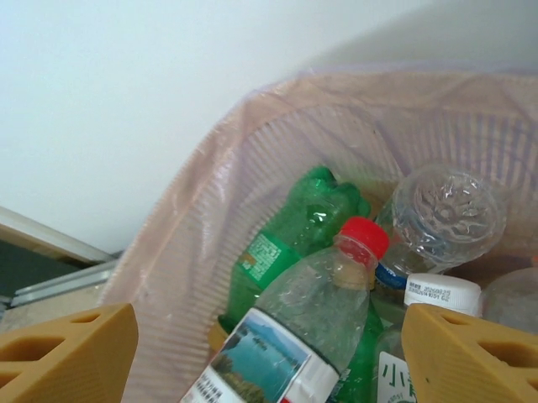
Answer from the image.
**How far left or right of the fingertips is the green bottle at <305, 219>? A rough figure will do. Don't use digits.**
right: twenty-six millimetres

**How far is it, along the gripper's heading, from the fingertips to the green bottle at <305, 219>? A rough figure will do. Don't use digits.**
one hundred forty millimetres

